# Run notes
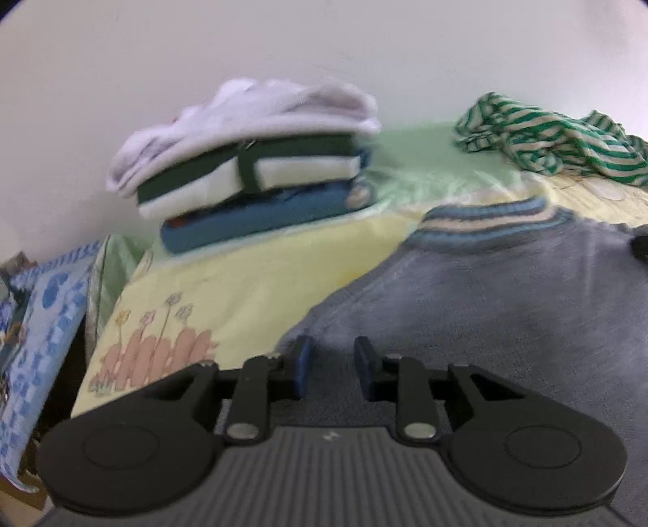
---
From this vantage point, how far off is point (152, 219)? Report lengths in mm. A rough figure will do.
251 mm
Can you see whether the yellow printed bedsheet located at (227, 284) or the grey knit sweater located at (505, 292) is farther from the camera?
The yellow printed bedsheet
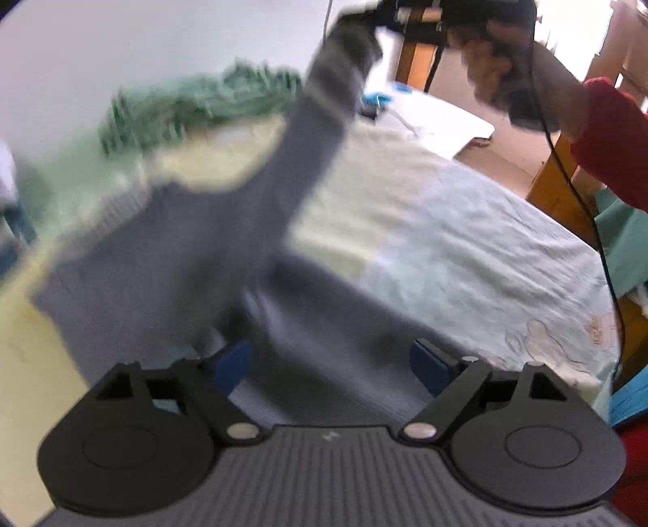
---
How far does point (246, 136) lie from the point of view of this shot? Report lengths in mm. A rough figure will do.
393 mm
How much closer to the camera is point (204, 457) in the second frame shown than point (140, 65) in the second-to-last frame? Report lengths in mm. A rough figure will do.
267 mm
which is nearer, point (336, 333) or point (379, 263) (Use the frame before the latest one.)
Point (336, 333)
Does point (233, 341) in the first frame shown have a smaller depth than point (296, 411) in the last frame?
No
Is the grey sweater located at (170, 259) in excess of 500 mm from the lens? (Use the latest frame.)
No
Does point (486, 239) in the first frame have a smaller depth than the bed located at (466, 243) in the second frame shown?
Yes
